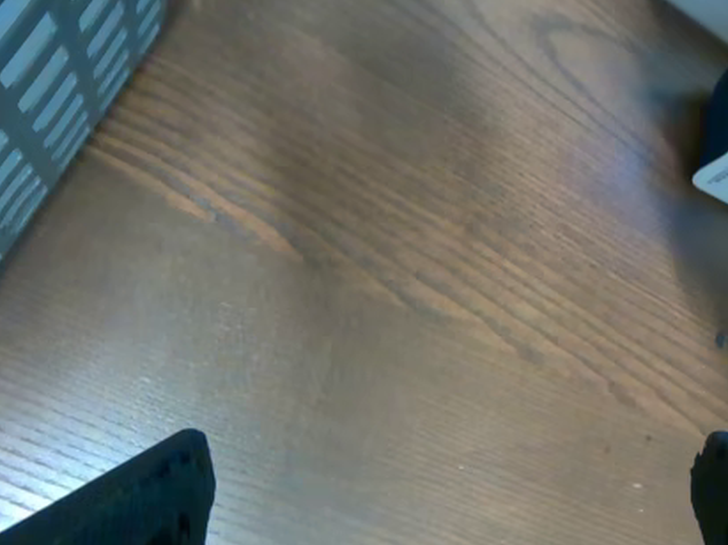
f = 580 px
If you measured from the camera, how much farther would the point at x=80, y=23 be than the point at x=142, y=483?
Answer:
Depth-wise, the point at x=80, y=23 exceeds the point at x=142, y=483 by 13.7 centimeters.
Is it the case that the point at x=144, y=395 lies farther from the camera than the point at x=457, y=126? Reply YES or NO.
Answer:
NO.
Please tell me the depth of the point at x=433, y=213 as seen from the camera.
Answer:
The distance between the lens and the point at x=433, y=213 is 39.8 centimeters.
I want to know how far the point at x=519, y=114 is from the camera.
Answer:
The camera's distance to the point at x=519, y=114 comes out to 42.6 centimeters.
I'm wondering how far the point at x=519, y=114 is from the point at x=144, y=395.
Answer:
Going straight from the point at x=144, y=395 to the point at x=519, y=114 covers 31.7 centimeters.
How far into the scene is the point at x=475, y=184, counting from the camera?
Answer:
The point at x=475, y=184 has a depth from the camera of 40.8 centimeters.
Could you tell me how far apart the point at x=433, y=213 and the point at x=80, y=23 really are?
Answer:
The distance from the point at x=433, y=213 to the point at x=80, y=23 is 23.8 centimeters.
